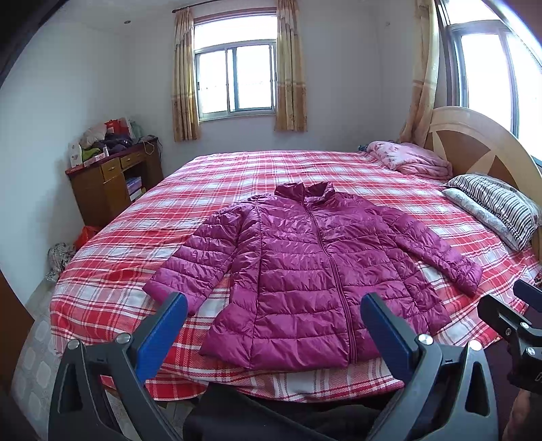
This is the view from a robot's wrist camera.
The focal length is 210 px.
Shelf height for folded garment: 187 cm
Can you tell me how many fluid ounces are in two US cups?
Two US cups hold 16 US fluid ounces.
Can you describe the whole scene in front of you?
I see a bedroom with a large bed covered in a red and white plaid spread, and a purple quilted jacket is laid out flat on it. A wooden cabinet with clutter on top stands to the left, and there are curtained windows at the back and on the right. Parts of black and blue grippers show along the lower edge of the view.
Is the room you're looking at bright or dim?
Bright
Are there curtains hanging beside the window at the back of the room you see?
Yes, on both sides.
So how far away from us is the point at x=226, y=245 in this picture? Answer in a sentence.
It's roughly 48cm from the lens.
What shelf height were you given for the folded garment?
The shelf height for the folded garment is 187 cm.
